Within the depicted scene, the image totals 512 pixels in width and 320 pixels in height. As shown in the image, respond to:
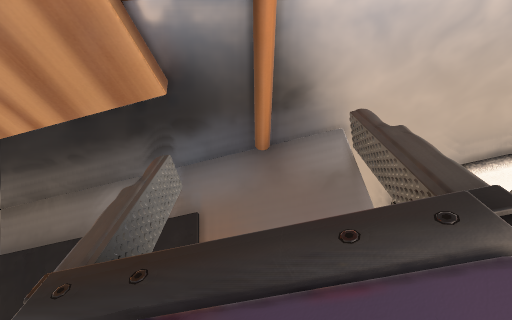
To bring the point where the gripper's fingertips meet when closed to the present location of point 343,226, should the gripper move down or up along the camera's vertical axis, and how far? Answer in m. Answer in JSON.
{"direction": "down", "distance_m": 0.021}

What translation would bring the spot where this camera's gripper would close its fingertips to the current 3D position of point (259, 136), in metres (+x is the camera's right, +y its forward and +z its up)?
(0.001, 0.178, 0.023)

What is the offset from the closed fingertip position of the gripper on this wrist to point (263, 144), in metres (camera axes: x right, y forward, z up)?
(0.006, 0.189, 0.014)

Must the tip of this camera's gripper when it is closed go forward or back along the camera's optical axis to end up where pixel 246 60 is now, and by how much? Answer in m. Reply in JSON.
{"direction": "forward", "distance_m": 0.113}

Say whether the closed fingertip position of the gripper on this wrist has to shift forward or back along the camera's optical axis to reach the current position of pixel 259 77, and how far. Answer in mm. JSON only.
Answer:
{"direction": "forward", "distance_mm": 109}

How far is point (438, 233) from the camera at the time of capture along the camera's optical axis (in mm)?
61

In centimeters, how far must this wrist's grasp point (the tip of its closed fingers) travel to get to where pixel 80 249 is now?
10.8

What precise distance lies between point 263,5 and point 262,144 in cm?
17.1

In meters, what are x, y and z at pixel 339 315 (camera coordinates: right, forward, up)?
(0.014, 0.050, -0.026)

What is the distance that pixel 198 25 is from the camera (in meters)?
0.264

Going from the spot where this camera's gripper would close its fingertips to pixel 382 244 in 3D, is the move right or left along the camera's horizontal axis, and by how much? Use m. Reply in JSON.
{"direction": "right", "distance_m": 0.023}

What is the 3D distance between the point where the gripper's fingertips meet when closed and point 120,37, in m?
0.157

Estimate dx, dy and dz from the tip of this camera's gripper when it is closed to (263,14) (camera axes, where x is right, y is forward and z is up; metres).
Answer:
(0.003, 0.058, 0.112)

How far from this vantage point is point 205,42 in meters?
0.278

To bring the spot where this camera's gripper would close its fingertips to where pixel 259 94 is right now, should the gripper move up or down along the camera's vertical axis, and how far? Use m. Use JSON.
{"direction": "up", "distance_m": 0.062}

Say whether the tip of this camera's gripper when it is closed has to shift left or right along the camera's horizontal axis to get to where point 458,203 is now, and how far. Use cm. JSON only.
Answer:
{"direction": "right", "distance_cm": 4.2}

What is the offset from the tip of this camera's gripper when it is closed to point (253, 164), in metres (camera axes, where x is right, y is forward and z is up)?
(-0.007, 0.208, -0.011)

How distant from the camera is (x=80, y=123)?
33.9 cm
